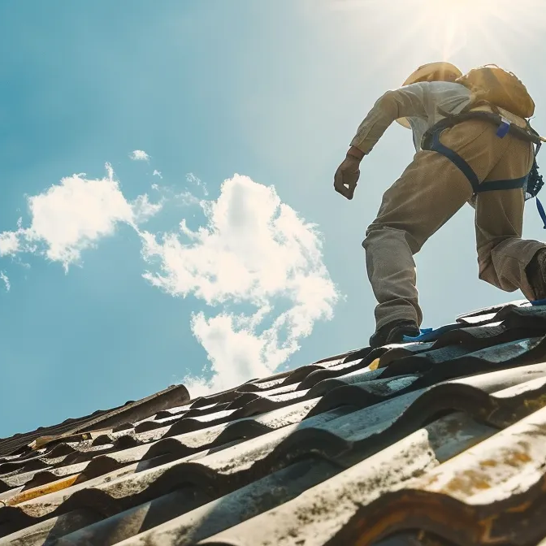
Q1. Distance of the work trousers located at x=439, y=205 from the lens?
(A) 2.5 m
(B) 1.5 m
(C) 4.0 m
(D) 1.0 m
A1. (C) 4.0 m

